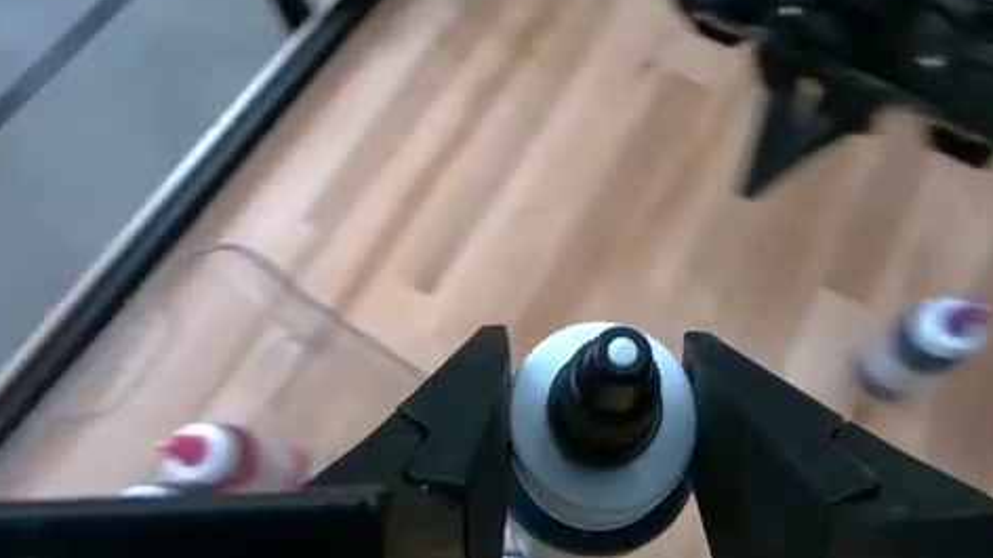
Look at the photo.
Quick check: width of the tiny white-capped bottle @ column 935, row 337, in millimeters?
Just about 35 mm.

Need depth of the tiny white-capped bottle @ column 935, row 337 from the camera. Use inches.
Depth: 13.2 in.

